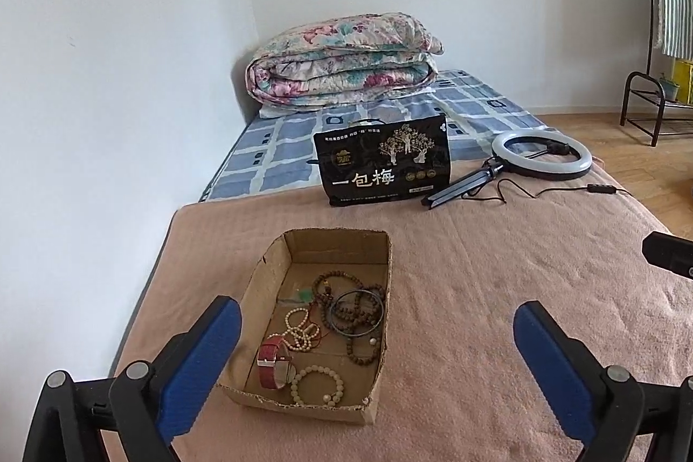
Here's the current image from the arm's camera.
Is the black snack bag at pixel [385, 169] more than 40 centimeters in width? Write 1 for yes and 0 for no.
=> 0
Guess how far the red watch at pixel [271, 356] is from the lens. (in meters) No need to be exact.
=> Roughly 0.31 meters.
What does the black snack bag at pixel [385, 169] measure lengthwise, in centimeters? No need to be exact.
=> Roughly 24 centimeters.
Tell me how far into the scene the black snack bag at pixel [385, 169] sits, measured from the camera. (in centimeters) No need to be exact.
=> Roughly 60 centimeters.
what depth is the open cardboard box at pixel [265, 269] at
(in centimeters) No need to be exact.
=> Roughly 44 centimeters.
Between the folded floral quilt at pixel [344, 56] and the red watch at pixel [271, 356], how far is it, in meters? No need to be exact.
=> Roughly 1.08 meters.
